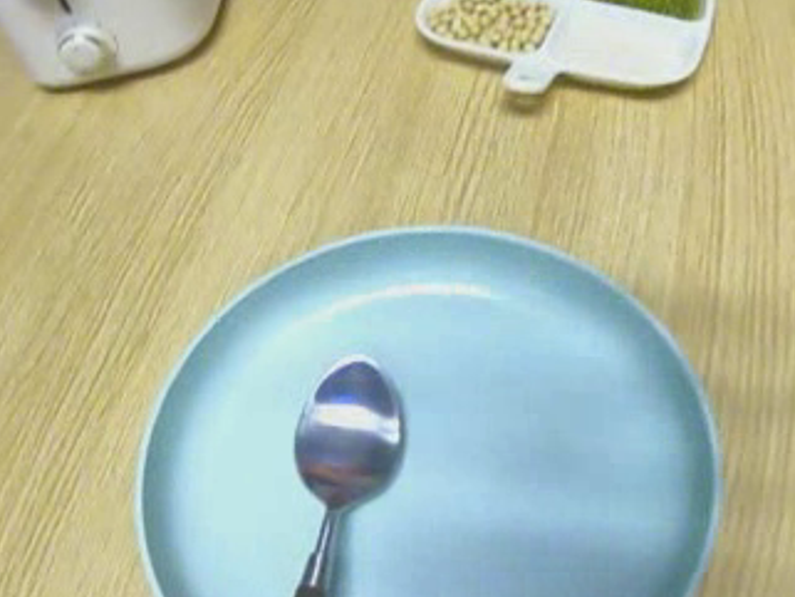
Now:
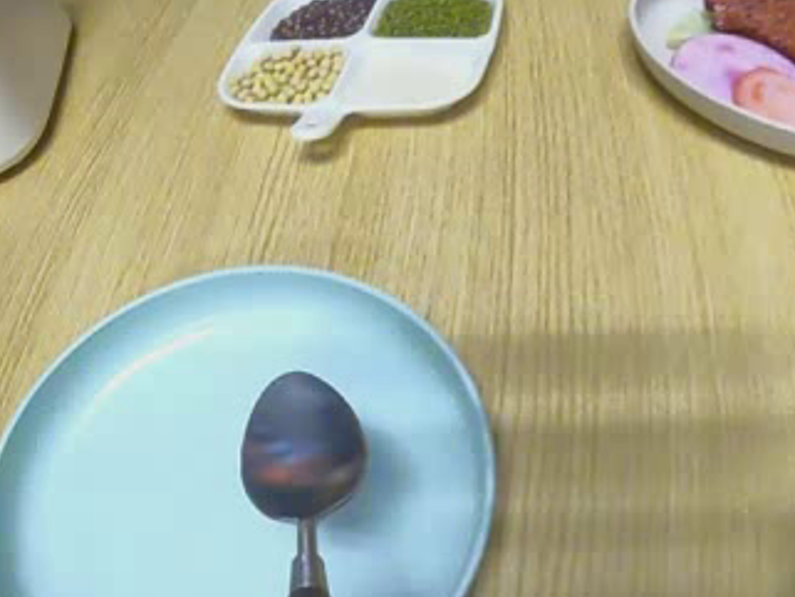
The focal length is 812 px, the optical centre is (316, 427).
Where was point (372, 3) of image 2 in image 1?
out of view
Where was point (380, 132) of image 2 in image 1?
[587, 97]
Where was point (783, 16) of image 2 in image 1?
out of view
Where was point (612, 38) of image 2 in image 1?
out of view
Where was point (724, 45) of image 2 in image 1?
out of view
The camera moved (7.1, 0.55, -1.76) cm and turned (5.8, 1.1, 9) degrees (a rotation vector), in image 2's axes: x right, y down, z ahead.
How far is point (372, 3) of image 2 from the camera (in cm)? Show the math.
Same point in image 1: out of view, so can't triangulate
Estimated depth: about 47.7 cm
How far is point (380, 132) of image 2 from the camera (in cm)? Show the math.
Same point in image 1: (587, 97)
Lens distortion: too large to triangulate
Estimated depth: about 41.9 cm
